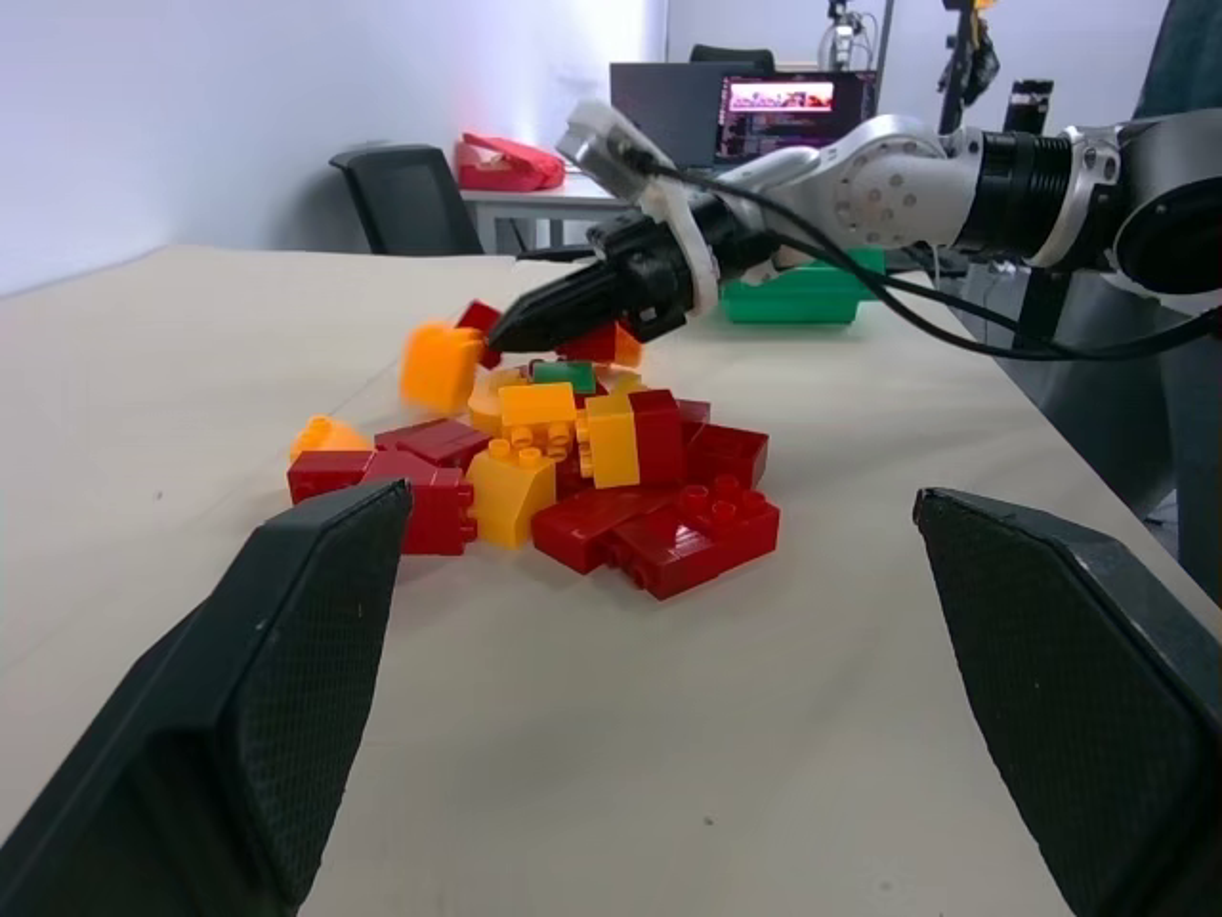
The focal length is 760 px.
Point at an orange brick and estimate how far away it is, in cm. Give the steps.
Pixel: (443, 363)
Edge pixels: (401, 359), (474, 376)
Size in pixels = √((474 − 401)² + (376 − 359)²) = 75 px
Real size ≈ 4.1 cm
Distance from the camera = focal length × real size / size in pixels = 760 × 4.1 / 75 = 41.5 cm
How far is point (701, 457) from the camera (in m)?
0.334
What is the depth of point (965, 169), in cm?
34.1
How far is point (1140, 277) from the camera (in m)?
0.327
